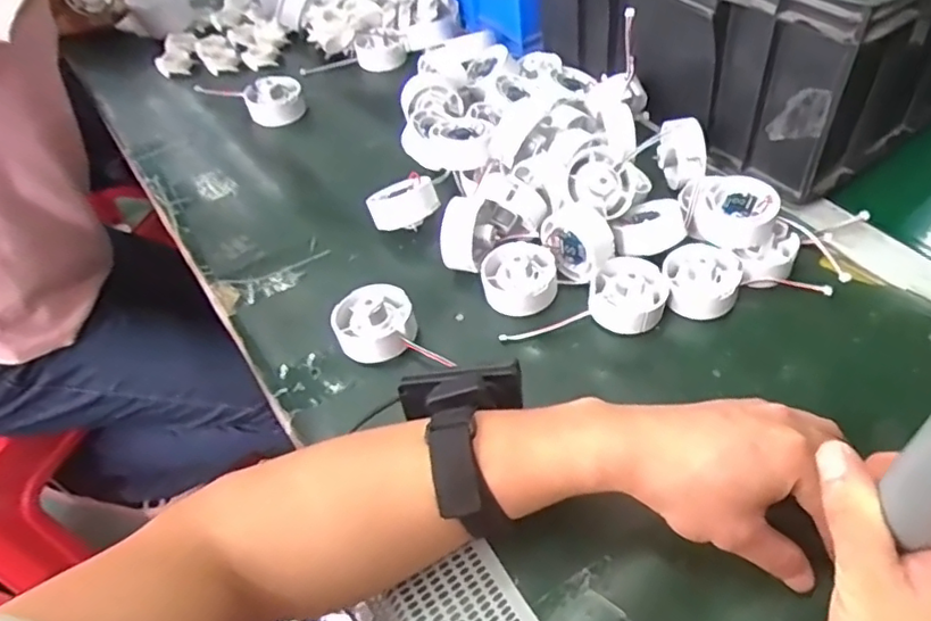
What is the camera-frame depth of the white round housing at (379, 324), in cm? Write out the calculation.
Opposite edges: (330, 324), (417, 324)
Real span across the line of sight: about 6.2 cm
Span in the image = 417 - 330 = 87 px
Focal length: about 650 px
Distance = focal length * real span / span in the image = 650 * 6.2 / 87 = 46.3 cm
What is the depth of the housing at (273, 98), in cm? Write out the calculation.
Opposite edges: (244, 101), (306, 101)
Real span across the line of sight: about 6.5 cm
Span in the image = 306 - 244 = 62 px
Distance = focal length * real span / span in the image = 650 * 6.5 / 62 = 68.1 cm
